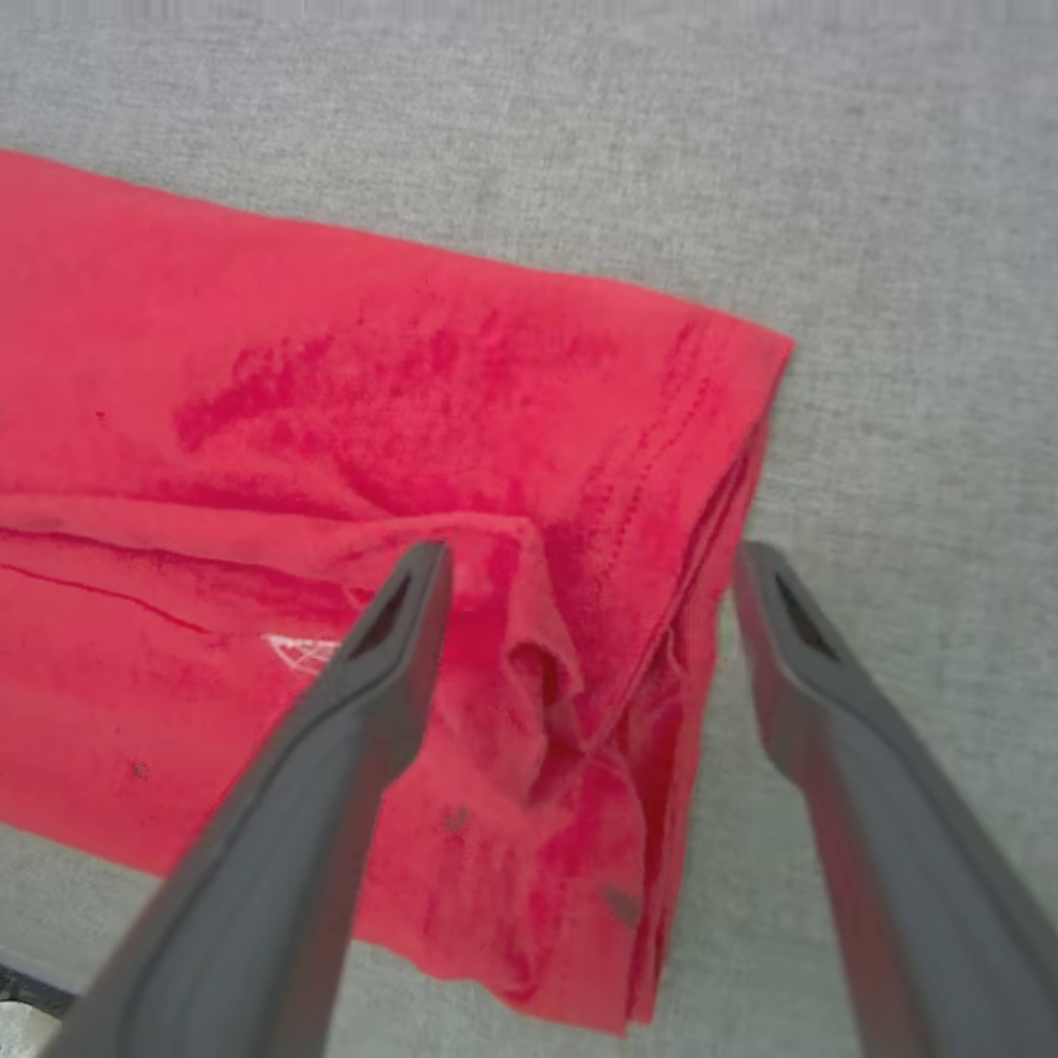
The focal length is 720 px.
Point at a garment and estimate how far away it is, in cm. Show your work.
Position in the image: (93, 409)
Edges: (86, 848), (223, 209)
Apparent size = √((223 − 86)² + (848 − 209)²) = 654 px
Actual size ≈ 14.3 cm
Depth = focal length × actual size ÷ apparent size = 720 × 14.3 ÷ 654 = 15.7 cm
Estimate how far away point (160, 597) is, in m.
0.15
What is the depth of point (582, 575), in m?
0.14
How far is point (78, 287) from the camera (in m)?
0.16
